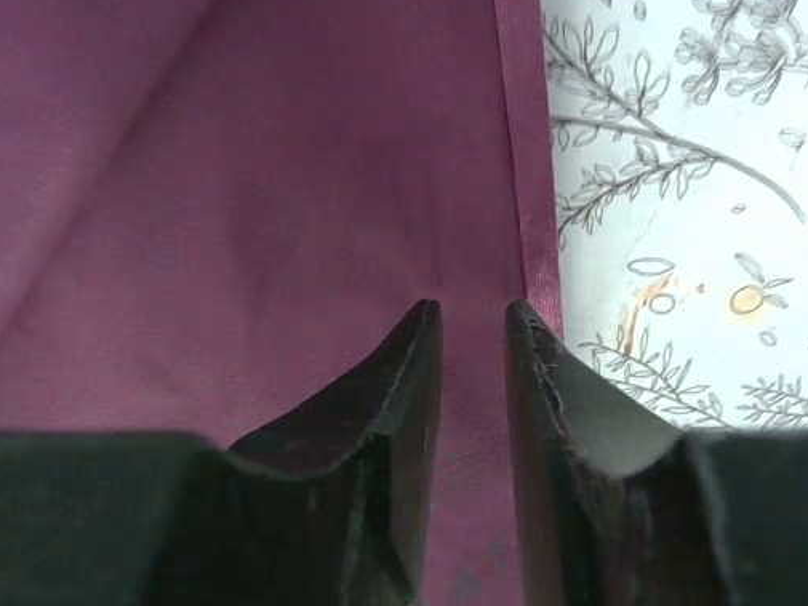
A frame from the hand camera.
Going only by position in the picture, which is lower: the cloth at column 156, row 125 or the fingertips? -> the fingertips
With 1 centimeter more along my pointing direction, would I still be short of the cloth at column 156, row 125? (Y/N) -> Y
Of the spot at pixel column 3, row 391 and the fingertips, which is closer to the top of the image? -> the fingertips
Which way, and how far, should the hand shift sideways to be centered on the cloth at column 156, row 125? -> left 6.2 centimeters
